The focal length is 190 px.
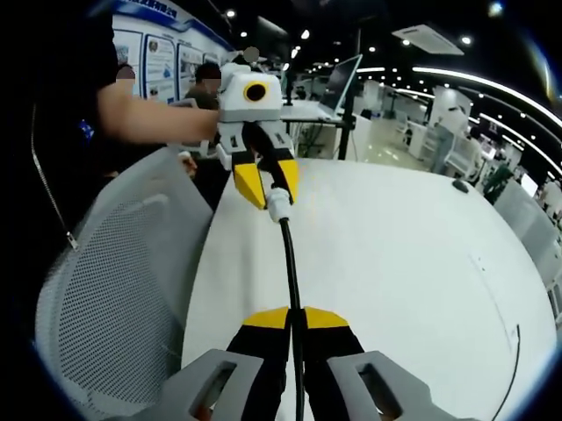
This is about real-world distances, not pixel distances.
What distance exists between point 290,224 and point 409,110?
5.716 metres

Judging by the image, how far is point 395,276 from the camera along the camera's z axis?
256 mm

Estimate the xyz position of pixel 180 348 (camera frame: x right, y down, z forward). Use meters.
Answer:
(-0.142, 0.173, 0.169)

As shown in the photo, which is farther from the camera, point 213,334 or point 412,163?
point 412,163

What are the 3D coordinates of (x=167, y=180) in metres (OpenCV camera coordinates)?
(-0.204, -0.064, 0.262)

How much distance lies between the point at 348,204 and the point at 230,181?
0.300 meters

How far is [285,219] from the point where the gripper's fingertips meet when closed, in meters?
0.064

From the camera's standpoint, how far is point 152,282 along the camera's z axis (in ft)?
0.618

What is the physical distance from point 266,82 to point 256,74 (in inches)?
0.65

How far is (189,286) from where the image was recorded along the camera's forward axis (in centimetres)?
24.3

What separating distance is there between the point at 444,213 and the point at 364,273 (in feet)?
1.272

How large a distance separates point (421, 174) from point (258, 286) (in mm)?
756

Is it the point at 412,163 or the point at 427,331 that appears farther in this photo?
the point at 412,163

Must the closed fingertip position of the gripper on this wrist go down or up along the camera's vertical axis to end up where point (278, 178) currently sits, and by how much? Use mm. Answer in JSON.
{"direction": "up", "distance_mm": 101}

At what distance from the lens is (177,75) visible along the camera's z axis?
5.266 feet

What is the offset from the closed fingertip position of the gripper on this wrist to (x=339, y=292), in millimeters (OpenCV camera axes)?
(68, 43, 113)

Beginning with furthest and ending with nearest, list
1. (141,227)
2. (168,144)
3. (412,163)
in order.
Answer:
(412,163) > (168,144) > (141,227)

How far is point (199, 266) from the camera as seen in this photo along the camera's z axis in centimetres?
26.0

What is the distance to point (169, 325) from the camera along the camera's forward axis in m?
0.177

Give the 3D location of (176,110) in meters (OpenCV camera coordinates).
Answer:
(-0.190, -0.183, 0.237)

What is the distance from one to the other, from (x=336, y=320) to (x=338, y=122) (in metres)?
0.603

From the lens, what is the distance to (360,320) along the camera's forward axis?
0.669 feet

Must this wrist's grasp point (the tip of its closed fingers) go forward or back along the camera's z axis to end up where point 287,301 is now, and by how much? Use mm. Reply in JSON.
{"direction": "forward", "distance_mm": 102}

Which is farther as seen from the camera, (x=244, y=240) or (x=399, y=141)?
(x=399, y=141)

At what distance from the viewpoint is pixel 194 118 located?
25.2 centimetres

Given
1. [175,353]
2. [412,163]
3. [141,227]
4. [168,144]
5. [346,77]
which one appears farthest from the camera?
[412,163]

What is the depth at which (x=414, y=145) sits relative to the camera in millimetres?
3011
